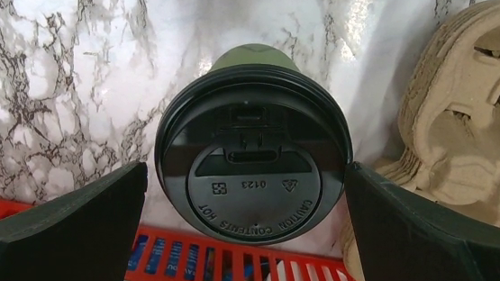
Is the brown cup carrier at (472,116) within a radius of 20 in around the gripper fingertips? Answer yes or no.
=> Yes
